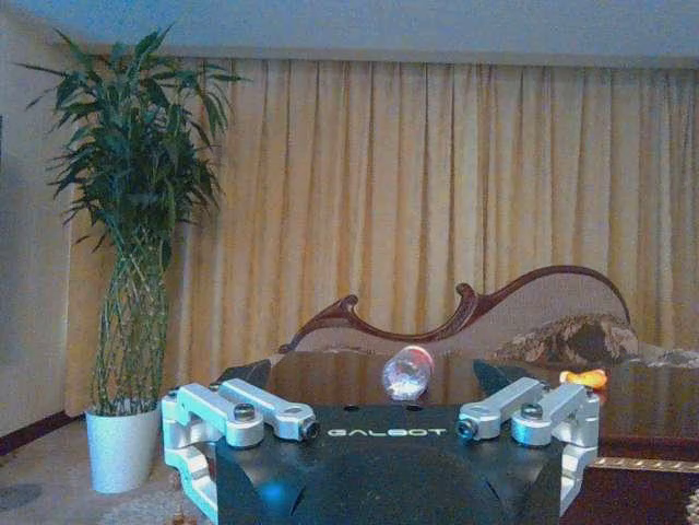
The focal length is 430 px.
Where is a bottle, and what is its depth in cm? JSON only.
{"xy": [406, 374], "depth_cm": 59.4}
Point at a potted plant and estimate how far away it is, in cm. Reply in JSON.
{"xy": [134, 161], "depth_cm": 192.7}
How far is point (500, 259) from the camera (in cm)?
270.0
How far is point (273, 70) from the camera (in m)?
2.75
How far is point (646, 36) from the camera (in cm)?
228.6
